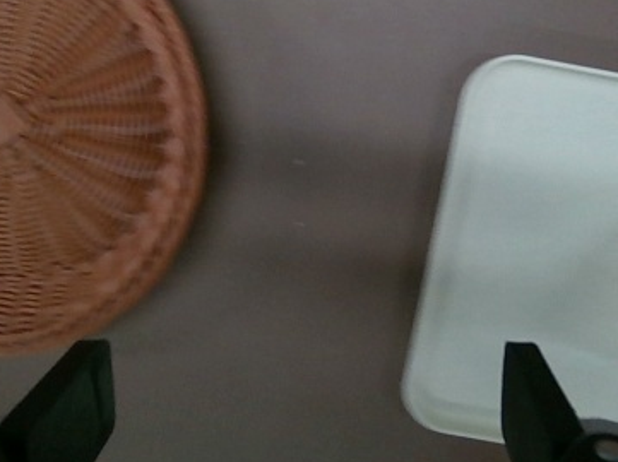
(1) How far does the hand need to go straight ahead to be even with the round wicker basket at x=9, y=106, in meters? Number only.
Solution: 0.281
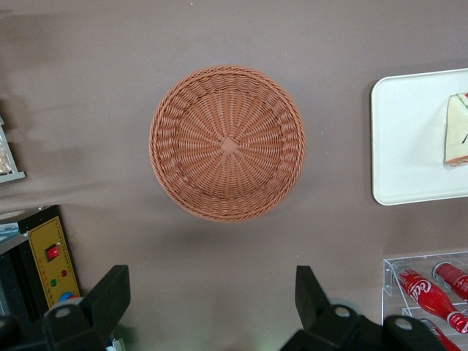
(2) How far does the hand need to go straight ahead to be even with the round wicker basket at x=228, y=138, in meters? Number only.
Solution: 0.421
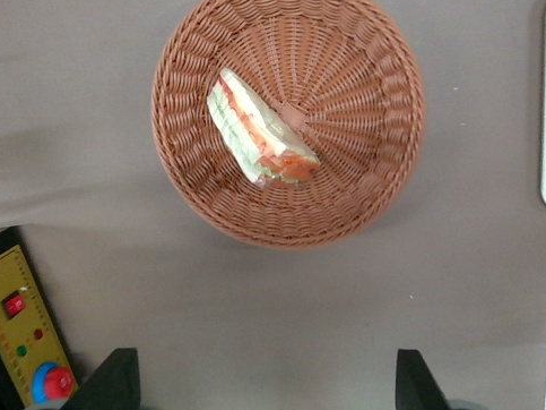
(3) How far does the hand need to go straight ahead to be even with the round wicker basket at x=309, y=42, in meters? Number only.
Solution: 0.355
